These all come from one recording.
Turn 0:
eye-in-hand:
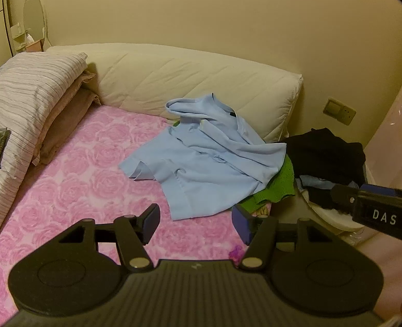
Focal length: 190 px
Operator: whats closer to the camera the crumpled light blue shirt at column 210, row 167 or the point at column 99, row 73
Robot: the crumpled light blue shirt at column 210, row 167
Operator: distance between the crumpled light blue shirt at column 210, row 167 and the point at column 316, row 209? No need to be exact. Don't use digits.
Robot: four hundred ten millimetres
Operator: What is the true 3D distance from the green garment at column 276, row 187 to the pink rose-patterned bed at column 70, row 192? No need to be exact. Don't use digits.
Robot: six hundred ninety-nine millimetres
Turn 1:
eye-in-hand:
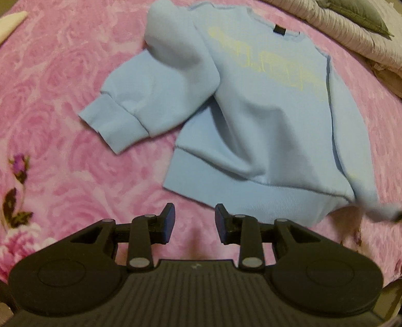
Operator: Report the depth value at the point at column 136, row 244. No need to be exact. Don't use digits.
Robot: seventy-two millimetres
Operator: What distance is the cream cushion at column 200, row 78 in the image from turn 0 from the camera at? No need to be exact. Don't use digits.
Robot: six hundred sixty millimetres
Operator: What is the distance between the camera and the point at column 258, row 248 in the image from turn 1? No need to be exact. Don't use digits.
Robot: seventy millimetres
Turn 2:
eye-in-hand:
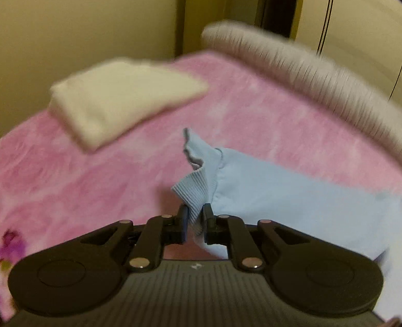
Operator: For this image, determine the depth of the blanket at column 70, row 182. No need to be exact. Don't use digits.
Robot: two hundred fifty-three millimetres
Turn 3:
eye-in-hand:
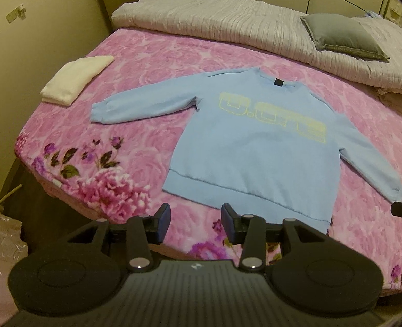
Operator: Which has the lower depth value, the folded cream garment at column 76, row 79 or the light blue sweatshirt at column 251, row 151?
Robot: the light blue sweatshirt
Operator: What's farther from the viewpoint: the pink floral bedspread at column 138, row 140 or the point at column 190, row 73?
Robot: the point at column 190, row 73
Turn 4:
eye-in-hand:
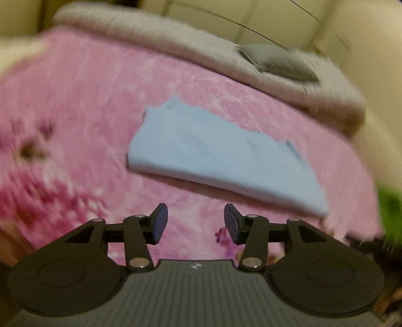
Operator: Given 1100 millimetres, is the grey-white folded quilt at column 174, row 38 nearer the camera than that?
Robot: yes
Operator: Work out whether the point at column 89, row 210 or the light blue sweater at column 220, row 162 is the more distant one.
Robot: the light blue sweater at column 220, row 162
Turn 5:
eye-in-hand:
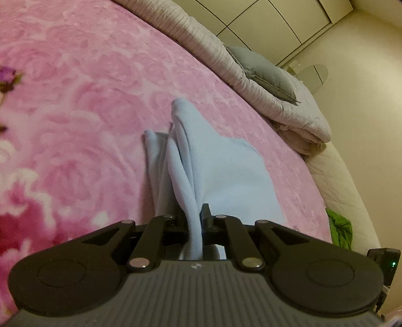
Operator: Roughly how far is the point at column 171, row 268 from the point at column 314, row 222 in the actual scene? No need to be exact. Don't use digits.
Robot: seven hundred fifty-six millimetres
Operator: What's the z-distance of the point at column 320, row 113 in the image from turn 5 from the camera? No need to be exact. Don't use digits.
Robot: one thousand eighty-one millimetres
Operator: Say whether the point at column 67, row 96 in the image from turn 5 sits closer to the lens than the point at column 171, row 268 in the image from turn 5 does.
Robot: no
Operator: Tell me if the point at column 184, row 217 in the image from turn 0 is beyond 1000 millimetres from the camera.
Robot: no
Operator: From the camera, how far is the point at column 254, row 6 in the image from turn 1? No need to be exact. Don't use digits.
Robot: three hundred eighty-four millimetres
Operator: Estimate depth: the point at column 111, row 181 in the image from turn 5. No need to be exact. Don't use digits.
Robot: one hundred fifty-eight millimetres
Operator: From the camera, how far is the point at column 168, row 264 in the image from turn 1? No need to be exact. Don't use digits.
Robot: sixty millimetres
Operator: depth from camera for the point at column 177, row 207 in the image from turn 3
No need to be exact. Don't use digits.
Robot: four hundred forty-seven millimetres
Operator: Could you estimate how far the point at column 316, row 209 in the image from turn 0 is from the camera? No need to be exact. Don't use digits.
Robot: five hundred seventy-one millimetres
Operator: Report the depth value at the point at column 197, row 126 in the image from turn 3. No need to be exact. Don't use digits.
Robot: five hundred fifty-two millimetres
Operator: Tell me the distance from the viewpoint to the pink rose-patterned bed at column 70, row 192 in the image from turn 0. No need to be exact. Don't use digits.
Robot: five hundred forty-five millimetres
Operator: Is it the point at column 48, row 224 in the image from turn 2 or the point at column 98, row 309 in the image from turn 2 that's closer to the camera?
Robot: the point at column 98, row 309 in the image from turn 2
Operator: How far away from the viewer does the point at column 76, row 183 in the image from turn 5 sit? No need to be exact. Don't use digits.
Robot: one hundred thirty millimetres
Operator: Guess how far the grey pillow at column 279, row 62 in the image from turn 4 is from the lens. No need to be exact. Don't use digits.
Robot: eight hundred millimetres
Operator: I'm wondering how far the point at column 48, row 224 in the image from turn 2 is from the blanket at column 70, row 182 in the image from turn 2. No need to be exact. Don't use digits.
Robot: eighty millimetres
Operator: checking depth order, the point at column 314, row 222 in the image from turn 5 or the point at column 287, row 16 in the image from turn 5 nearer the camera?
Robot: the point at column 314, row 222 in the image from turn 5
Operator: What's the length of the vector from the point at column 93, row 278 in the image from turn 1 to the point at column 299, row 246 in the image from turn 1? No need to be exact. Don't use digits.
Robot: seventy-eight millimetres
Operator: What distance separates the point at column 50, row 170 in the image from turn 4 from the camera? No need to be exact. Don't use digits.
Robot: two hundred thirty-one millimetres
